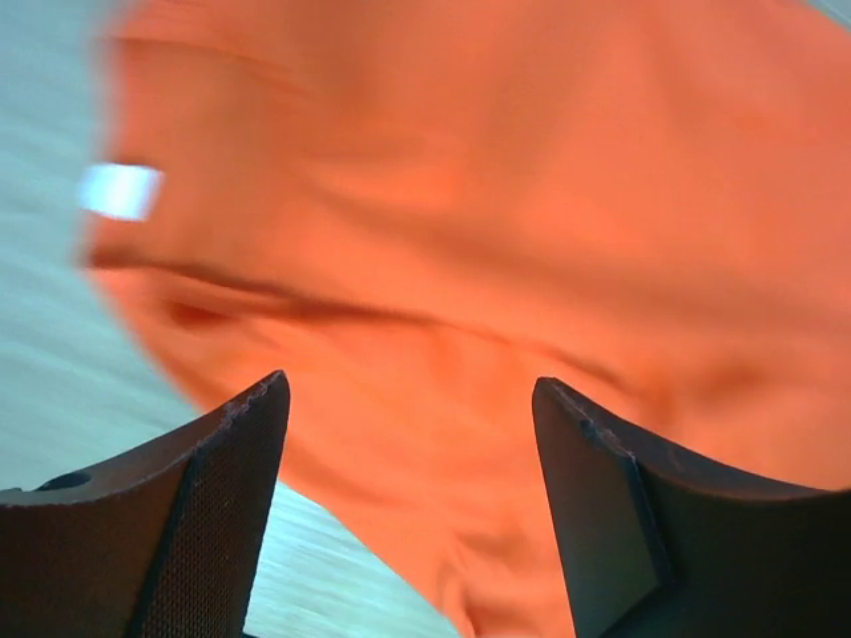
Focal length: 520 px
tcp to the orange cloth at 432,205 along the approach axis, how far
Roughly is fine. 12 cm
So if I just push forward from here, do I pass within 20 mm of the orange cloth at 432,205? No
